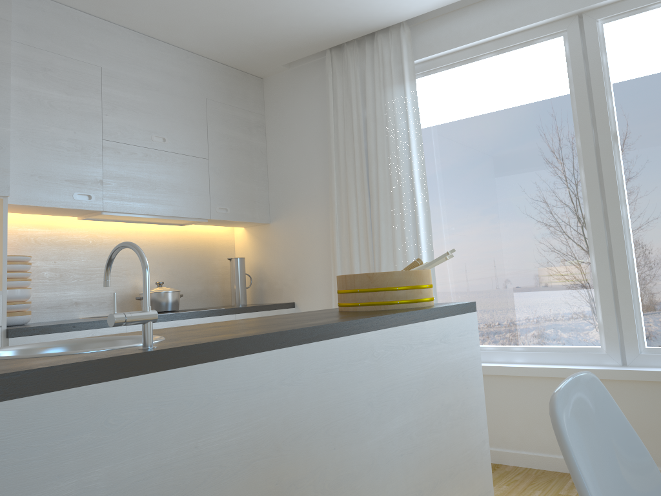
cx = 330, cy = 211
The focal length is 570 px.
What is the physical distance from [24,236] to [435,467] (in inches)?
102

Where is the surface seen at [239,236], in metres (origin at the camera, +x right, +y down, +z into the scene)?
(-0.72, 0.20, 4.54)

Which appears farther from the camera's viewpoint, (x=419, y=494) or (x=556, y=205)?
(x=556, y=205)

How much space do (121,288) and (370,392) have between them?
2553 mm

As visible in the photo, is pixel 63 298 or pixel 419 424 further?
pixel 63 298

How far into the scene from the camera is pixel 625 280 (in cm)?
296

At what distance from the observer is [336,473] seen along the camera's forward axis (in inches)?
56.7

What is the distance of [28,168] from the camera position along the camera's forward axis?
2920 millimetres

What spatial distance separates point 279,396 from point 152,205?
8.03 feet

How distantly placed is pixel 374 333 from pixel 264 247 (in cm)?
279

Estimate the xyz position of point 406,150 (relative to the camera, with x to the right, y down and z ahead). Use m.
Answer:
(0.49, -0.39, 3.67)

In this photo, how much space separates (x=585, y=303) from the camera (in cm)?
309

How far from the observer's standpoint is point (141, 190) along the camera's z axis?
11.3ft

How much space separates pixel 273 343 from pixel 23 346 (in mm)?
607

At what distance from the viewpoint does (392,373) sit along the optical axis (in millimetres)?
1715

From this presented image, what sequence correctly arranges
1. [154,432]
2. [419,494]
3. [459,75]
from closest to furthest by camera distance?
[154,432]
[419,494]
[459,75]

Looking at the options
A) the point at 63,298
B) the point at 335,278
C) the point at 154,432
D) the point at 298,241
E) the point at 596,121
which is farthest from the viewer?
the point at 298,241

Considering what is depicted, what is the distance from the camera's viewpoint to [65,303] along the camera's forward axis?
3.39 metres

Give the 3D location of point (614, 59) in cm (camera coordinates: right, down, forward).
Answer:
(154, -83, 309)

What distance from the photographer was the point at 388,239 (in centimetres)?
362

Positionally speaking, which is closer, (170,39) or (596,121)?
(596,121)

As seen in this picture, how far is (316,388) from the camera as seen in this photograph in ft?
4.66

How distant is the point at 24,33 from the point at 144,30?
2.48 feet
